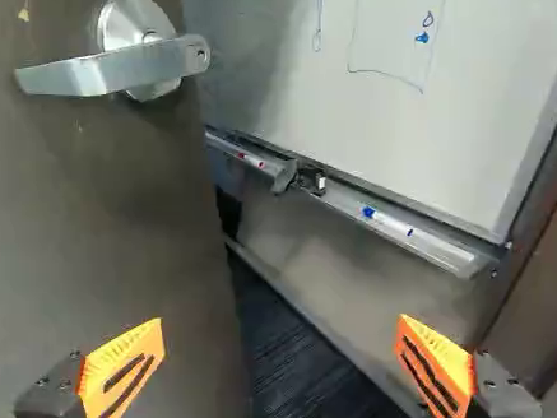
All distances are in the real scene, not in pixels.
### Measure the straight-line distance from the point at (217,367) to the point at (228,108).
0.838 meters or so.

### Looking at this photo, what's the depth of the point at (236,153)?
Its depth is about 1.090 meters.

### How far does the point at (228,108) lie from the point of view of this shot?
It's about 1.093 meters away.

### Report the depth value at the point at (108,226).
Somewhere near 0.310 meters.

### Distance from camera: which is greater, the point at (261,65) or the point at (507,230)?
It's the point at (261,65).

### Which object lies further away from the lens, the point at (217,367) or the point at (334,151)?
The point at (334,151) is further away.

### Can you measure the point at (261,65) to the point at (108,226)?
I get 0.707 meters.

